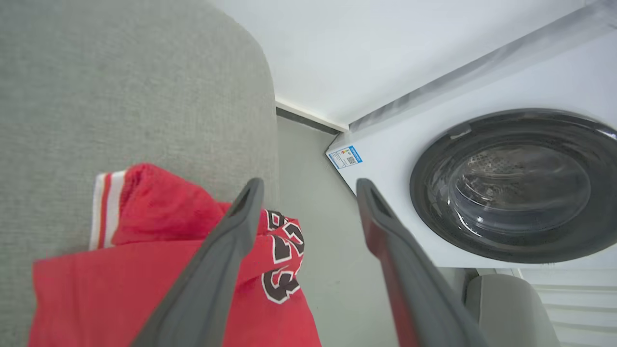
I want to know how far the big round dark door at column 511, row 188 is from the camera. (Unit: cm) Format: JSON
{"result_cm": 56.4}

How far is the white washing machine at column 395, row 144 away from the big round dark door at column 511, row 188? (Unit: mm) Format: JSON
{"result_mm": 301}

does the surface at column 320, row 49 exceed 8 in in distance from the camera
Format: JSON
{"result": true}

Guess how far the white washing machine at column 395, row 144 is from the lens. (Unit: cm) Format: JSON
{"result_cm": 60.3}

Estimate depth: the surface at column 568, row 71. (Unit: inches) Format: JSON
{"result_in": 14.4}

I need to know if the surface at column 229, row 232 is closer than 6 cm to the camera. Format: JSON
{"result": false}

